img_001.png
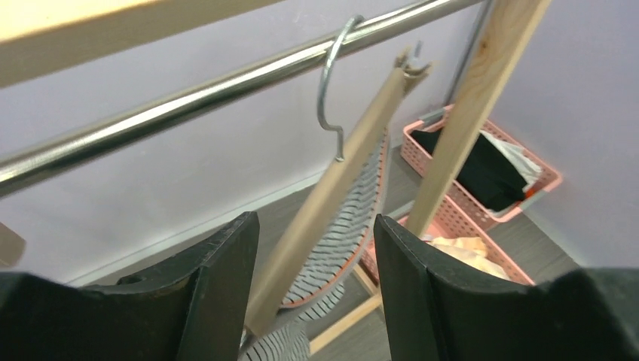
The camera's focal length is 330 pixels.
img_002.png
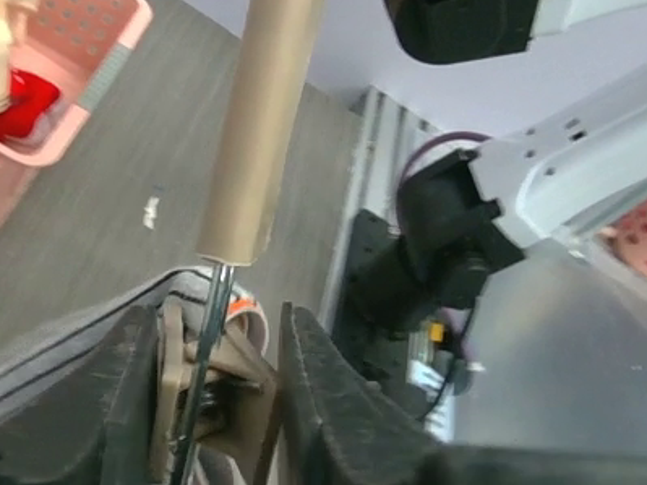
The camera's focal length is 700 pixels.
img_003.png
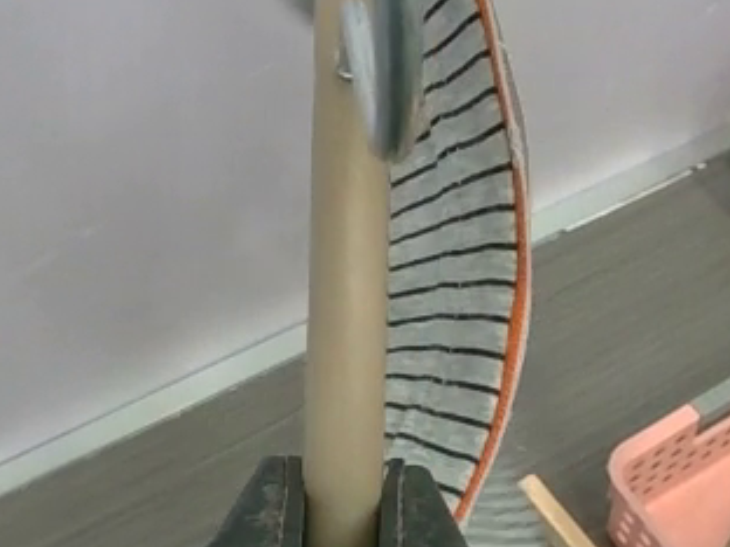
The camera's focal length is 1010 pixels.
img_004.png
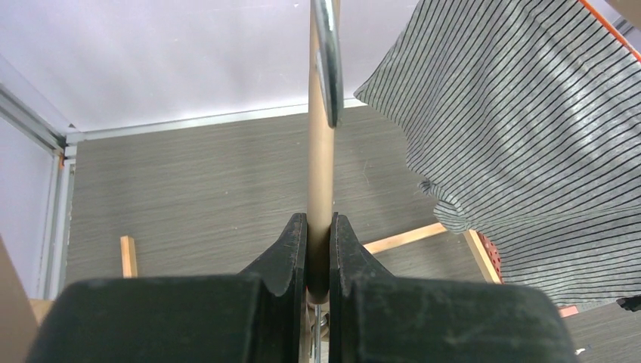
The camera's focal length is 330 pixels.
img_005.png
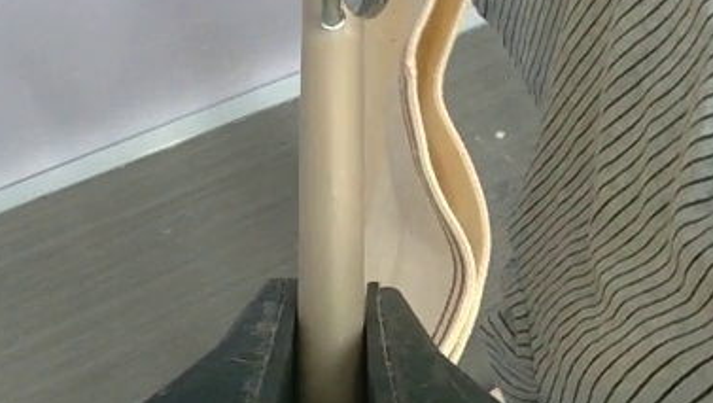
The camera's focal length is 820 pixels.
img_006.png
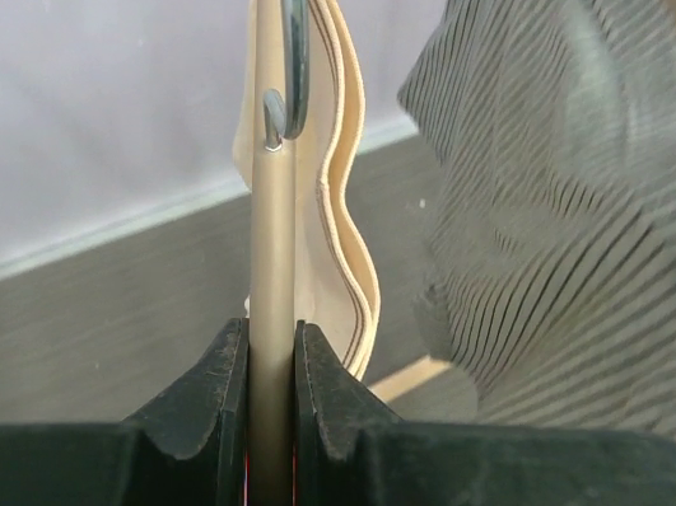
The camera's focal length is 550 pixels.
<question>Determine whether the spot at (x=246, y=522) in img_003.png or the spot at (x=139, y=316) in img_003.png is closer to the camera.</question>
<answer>spot at (x=246, y=522) in img_003.png</answer>
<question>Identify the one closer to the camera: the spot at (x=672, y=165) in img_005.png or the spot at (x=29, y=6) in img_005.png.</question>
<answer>spot at (x=672, y=165) in img_005.png</answer>
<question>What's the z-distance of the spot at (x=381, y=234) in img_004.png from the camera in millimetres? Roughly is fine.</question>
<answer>609</answer>
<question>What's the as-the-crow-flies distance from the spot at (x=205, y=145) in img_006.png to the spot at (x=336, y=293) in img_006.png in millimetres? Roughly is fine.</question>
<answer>530</answer>
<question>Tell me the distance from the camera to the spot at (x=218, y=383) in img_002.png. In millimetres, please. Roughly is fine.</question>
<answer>132</answer>
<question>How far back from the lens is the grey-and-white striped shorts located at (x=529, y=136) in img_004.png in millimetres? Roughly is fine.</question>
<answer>280</answer>
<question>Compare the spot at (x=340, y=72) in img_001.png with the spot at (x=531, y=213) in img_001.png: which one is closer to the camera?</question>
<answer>spot at (x=340, y=72) in img_001.png</answer>
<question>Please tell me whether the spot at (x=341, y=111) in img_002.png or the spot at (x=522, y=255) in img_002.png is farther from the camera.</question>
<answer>spot at (x=341, y=111) in img_002.png</answer>
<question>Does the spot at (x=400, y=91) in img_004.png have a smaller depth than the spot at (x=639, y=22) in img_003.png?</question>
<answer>yes</answer>
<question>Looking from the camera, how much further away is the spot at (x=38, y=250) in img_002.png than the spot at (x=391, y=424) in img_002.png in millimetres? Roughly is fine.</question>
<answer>348</answer>
